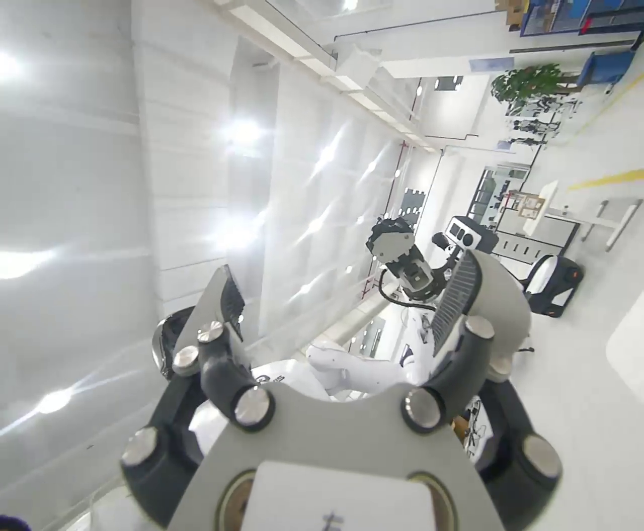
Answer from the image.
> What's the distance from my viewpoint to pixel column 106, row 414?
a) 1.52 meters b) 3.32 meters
b
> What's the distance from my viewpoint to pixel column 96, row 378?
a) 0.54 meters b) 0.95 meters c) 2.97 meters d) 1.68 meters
c
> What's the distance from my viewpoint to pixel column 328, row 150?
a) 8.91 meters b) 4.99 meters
b
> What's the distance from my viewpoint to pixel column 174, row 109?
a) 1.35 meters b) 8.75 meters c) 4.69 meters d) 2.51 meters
d
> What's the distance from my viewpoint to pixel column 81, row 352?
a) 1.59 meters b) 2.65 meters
b
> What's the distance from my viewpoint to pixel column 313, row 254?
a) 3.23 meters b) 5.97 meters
b
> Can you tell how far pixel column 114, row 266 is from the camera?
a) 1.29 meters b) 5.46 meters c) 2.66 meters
c
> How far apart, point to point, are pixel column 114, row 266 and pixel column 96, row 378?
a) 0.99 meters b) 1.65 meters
b
